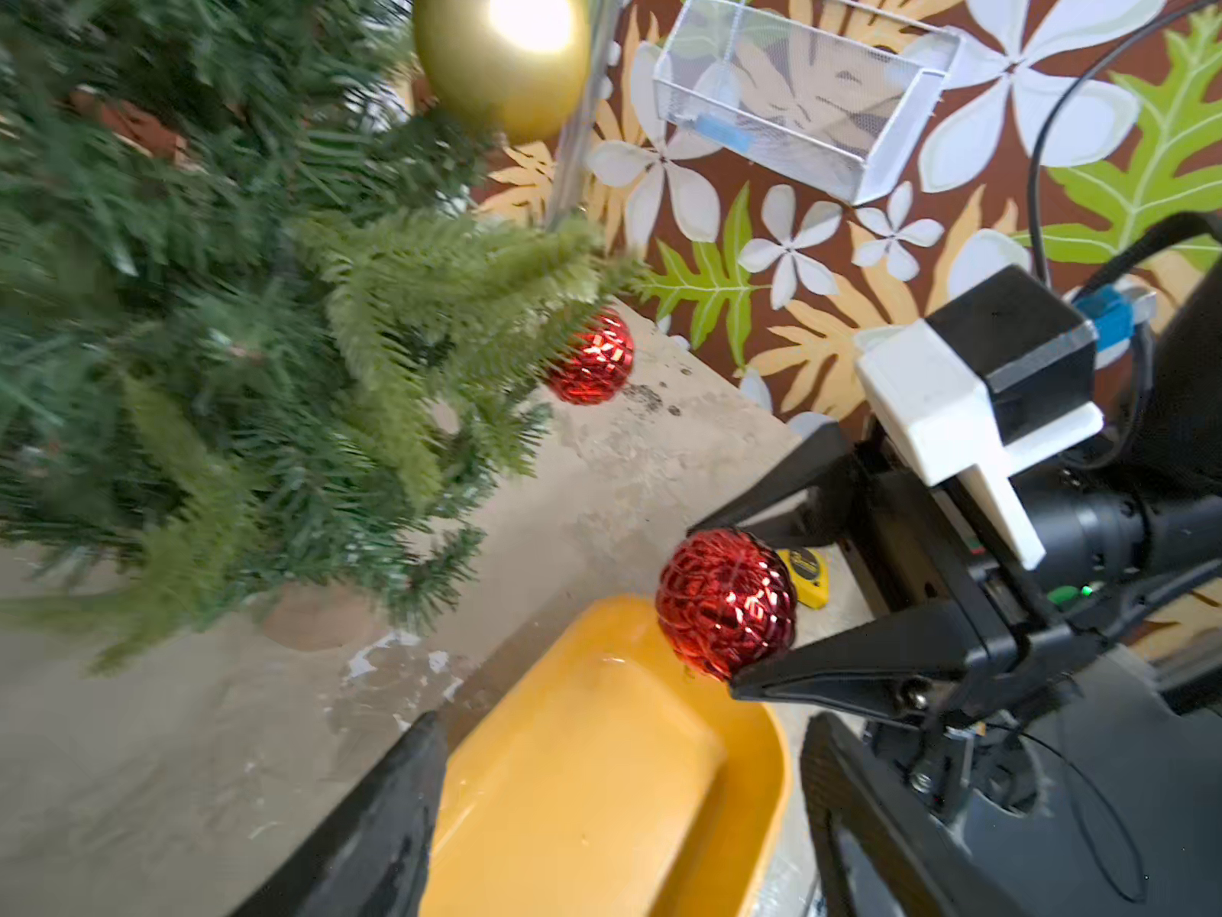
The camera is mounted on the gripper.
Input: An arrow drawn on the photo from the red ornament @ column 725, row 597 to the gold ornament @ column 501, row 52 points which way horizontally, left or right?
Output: left
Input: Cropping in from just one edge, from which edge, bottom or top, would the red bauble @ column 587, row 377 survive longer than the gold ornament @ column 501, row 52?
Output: top
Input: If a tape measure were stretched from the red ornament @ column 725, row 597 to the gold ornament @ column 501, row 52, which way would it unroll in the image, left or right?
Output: left
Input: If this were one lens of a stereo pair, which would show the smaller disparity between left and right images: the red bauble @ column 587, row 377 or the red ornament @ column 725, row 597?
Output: the red bauble
